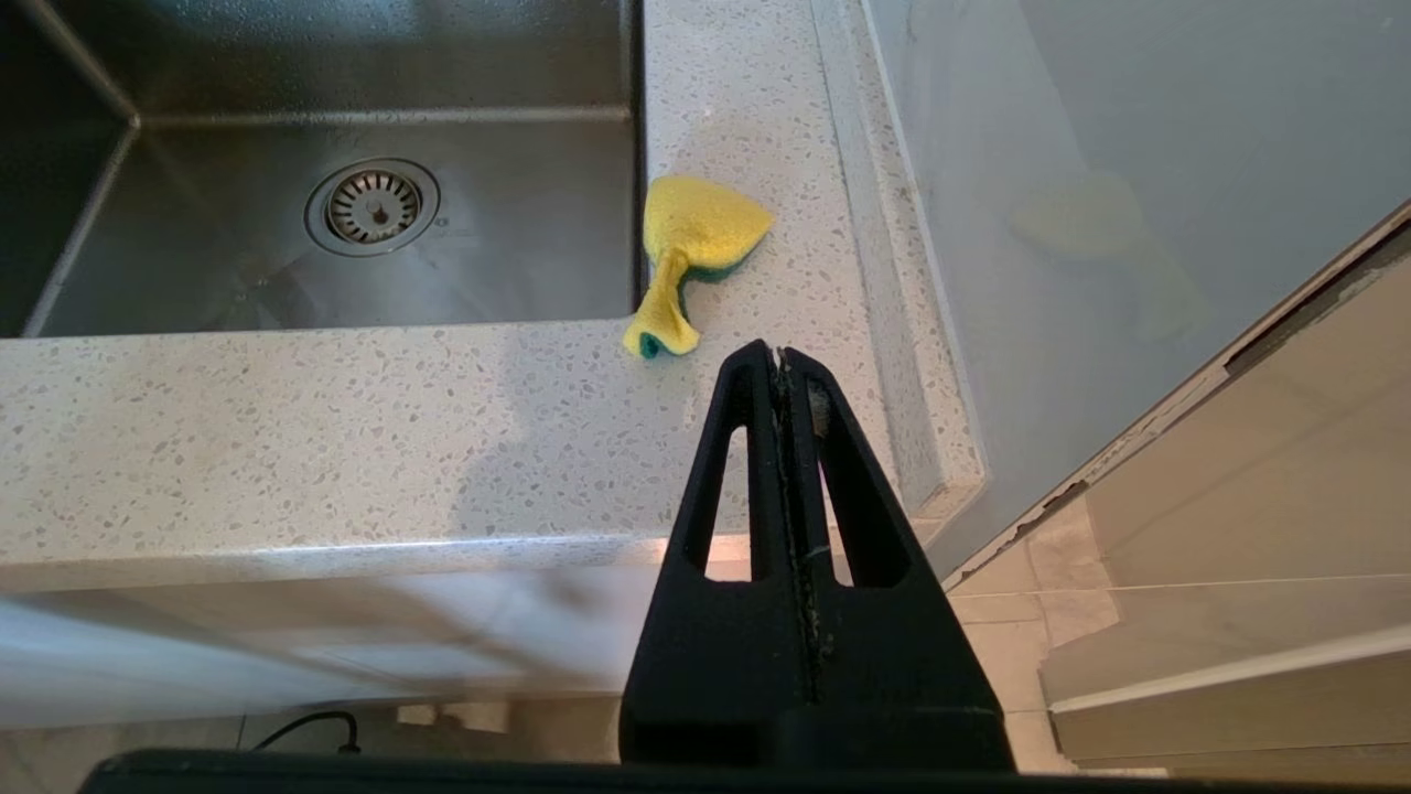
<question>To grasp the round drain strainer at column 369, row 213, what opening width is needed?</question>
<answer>114 millimeters</answer>
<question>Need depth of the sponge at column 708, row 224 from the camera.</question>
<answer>295 millimeters</answer>
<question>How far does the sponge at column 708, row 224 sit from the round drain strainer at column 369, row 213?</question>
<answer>441 millimeters</answer>
